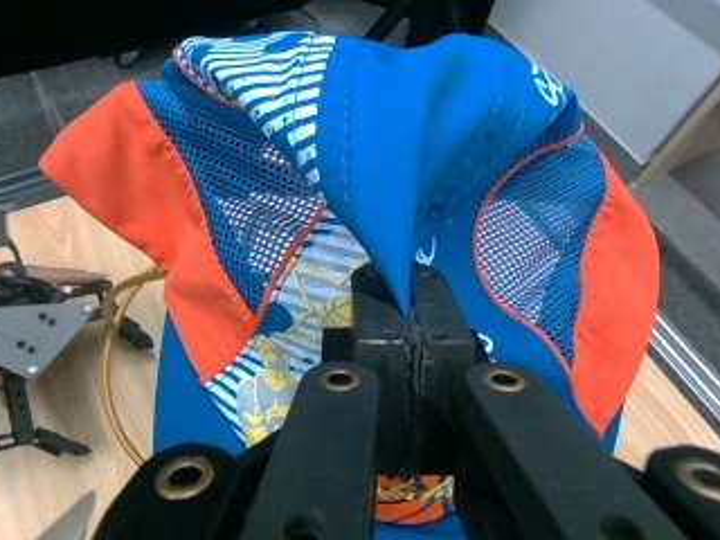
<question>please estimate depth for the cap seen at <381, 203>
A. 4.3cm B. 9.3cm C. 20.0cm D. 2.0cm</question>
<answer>B.</answer>
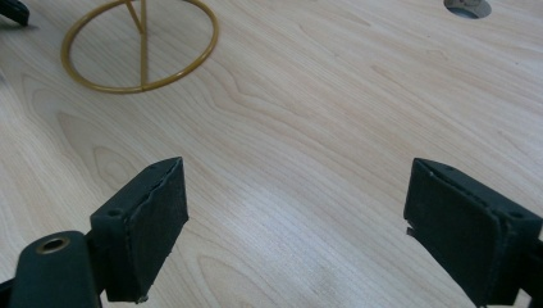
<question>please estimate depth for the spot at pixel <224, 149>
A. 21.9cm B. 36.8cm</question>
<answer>A.</answer>
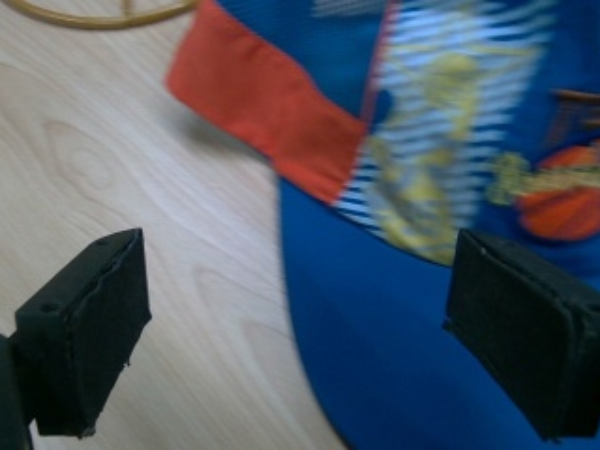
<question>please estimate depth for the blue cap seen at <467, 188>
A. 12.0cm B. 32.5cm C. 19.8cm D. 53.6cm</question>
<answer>A.</answer>
